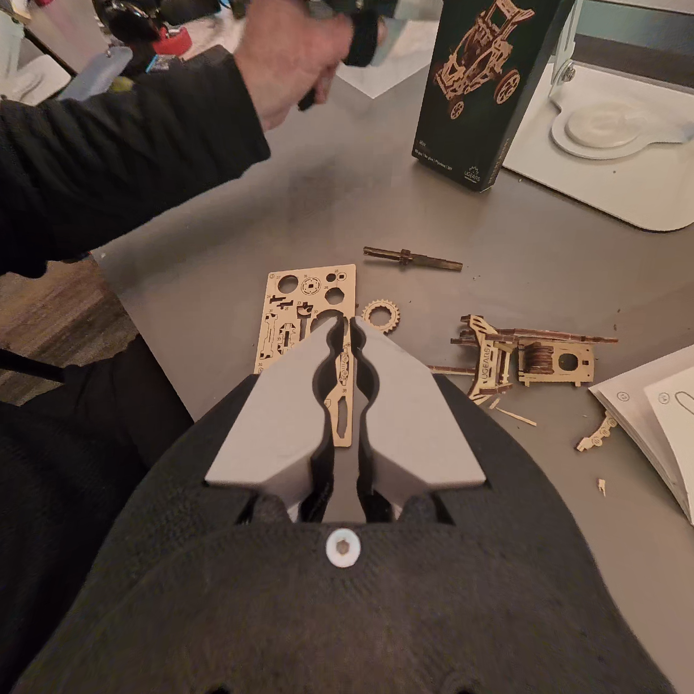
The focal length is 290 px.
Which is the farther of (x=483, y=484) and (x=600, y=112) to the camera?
(x=600, y=112)

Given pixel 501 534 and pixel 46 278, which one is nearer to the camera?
pixel 501 534

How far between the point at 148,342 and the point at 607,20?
0.658 m

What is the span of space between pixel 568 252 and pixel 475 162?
11.6cm

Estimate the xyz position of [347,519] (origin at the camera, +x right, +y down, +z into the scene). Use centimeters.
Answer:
(0.0, 12.2, 20.7)

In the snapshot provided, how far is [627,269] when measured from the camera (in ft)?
0.774

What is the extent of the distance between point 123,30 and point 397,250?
663 millimetres

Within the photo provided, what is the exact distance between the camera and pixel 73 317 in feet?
4.287

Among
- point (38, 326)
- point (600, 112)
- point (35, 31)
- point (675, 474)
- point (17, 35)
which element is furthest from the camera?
point (38, 326)

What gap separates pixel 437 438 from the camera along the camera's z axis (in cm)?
7.4

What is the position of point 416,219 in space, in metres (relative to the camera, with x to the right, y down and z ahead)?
(0.071, -0.130, 0.297)

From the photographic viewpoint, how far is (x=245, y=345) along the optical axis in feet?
0.916

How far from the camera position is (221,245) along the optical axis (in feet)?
1.108

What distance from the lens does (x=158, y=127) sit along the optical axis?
0.825 feet

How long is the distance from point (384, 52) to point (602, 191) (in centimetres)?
24.0

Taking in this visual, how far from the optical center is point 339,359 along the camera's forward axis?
0.824 feet

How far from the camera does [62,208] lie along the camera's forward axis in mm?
264

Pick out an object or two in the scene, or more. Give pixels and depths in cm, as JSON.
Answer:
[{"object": "wooden gear", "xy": [381, 315], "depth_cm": 26.4}, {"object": "paper booklet", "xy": [657, 413], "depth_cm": 16.4}, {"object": "punched wooden parts sheet", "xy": [300, 311], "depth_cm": 27.7}, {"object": "part-built wooden model", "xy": [526, 356], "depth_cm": 20.5}, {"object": "dark axle rod", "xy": [411, 259], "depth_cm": 27.0}, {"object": "grey table", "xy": [488, 240], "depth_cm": 27.1}]
